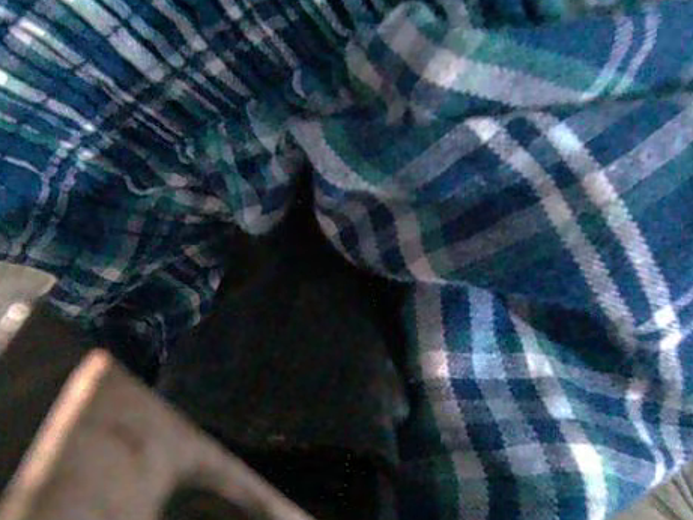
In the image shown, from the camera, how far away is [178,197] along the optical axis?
0.106 metres

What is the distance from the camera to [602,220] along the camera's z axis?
0.071 meters

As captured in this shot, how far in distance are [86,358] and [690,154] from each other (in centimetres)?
6.6

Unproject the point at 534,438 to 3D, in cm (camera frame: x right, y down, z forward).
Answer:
(2.5, 2.3, 8.1)

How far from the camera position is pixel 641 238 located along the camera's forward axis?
0.235 ft

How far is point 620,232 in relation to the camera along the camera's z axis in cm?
7.2

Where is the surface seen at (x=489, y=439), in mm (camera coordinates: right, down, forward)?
(19, 24, 81)

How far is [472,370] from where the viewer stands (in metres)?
0.081

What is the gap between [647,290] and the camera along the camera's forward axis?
0.074 m

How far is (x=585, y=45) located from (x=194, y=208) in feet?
0.219

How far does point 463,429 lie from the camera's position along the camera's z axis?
0.082m

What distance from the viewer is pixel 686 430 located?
0.087 m

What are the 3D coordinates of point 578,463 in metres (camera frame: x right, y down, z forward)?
(0.030, 0.027, 0.081)

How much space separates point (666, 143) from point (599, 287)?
0.017 metres

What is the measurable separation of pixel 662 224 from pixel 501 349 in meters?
0.024

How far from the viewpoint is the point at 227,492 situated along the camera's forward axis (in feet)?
0.196
